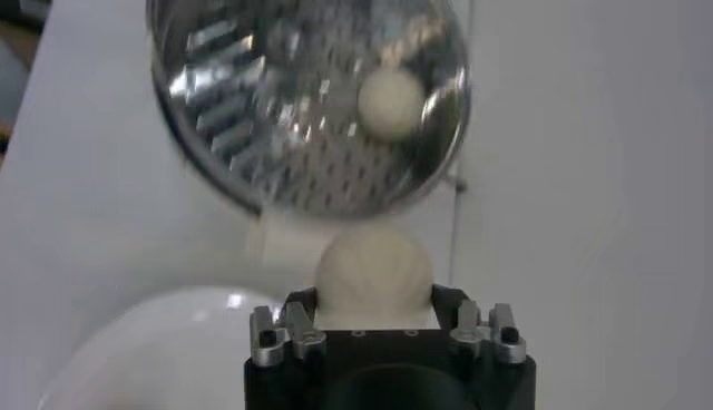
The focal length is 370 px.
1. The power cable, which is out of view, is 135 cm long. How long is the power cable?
The power cable is 135 cm long.
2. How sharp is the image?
Rather blurry
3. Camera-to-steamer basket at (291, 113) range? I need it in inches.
Seen from the camera, the steamer basket at (291, 113) lies at a depth of 14.5 inches.
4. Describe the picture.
A black gripper has a round, pale bun-like object between its fingers, near a shiny perforated metal basket holding another one, with a white plate at the lower left.
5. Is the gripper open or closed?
Partly open, around a round object
